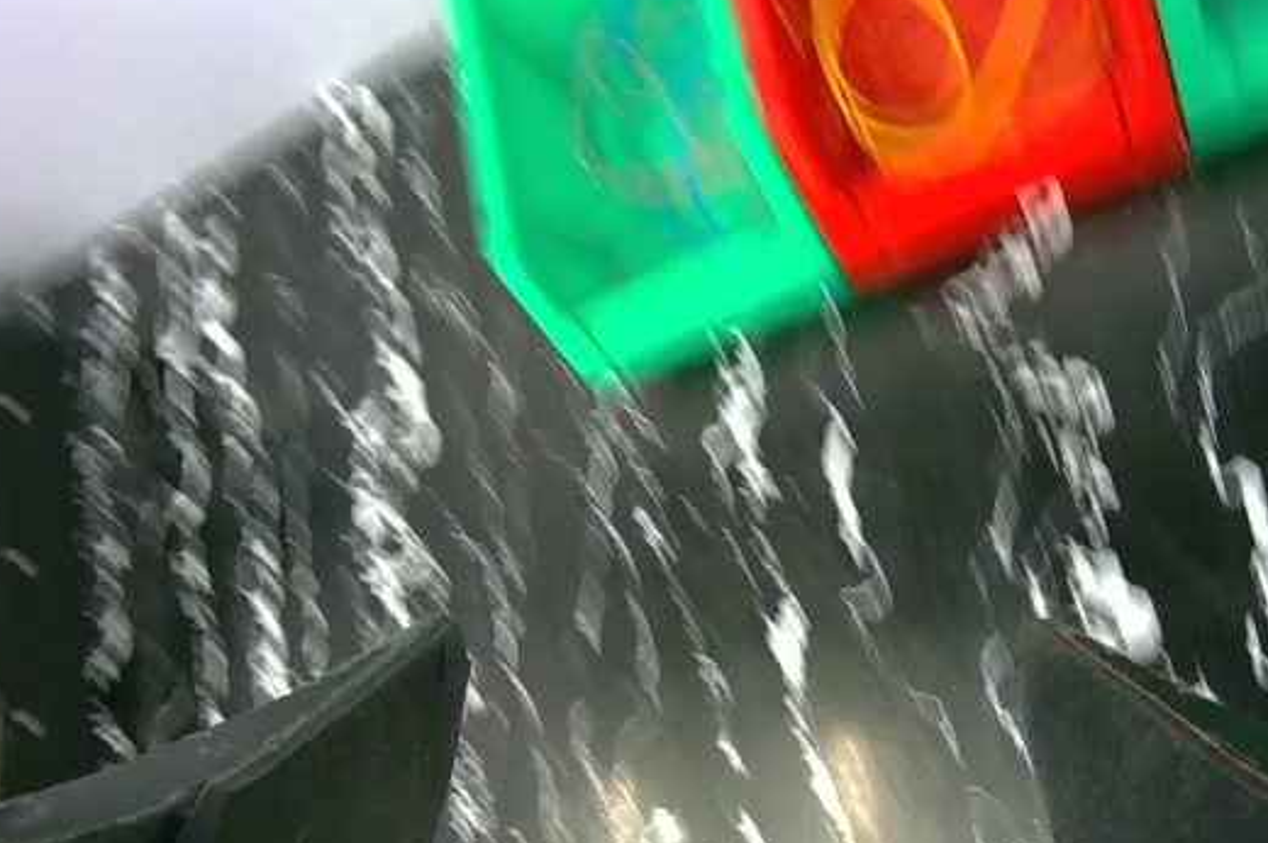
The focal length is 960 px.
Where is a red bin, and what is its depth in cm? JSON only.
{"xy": [944, 67], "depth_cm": 34.7}
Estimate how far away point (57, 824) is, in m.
0.071
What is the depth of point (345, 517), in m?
0.509
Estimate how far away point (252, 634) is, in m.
0.539
